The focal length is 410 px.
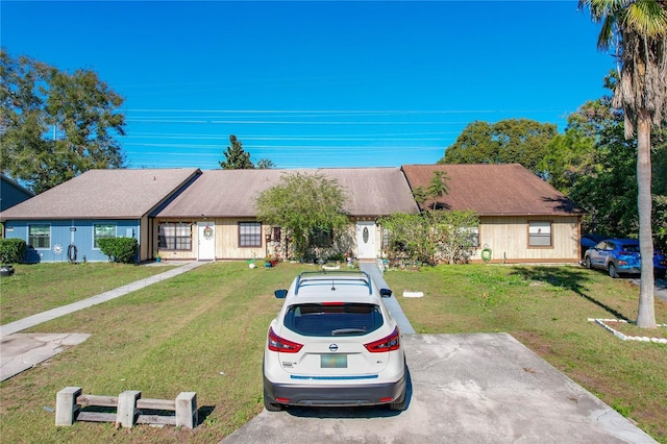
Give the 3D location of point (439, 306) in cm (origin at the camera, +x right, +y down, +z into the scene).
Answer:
(283, 228, 1104)

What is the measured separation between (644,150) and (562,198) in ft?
46.6

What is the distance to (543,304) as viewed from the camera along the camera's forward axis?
11102 millimetres

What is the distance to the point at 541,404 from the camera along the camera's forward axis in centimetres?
524

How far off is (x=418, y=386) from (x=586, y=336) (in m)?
4.50

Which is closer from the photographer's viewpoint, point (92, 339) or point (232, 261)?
point (92, 339)

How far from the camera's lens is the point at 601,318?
967cm

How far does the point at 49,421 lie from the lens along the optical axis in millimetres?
4891

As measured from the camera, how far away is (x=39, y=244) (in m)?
21.9

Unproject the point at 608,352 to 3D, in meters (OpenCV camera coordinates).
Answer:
(4.80, 2.29, 7.20)

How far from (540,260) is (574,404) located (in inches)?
687

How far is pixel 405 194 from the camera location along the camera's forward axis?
77.0ft

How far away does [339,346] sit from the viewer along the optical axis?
4.48 m

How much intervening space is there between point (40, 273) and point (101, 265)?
2817 mm

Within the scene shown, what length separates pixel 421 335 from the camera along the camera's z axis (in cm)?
839

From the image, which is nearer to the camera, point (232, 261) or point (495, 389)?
point (495, 389)

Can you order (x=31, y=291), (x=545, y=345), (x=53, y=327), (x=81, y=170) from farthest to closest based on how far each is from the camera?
(x=81, y=170) > (x=31, y=291) > (x=53, y=327) > (x=545, y=345)

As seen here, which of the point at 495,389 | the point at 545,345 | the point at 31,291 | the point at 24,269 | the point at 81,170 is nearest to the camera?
the point at 495,389

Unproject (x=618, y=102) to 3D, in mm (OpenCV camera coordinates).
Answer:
(6383, -2672, 9227)

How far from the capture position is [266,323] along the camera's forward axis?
9180 mm

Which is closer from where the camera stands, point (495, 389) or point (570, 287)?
point (495, 389)

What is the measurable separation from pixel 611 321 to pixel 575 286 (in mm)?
5065

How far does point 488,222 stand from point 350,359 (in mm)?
18315
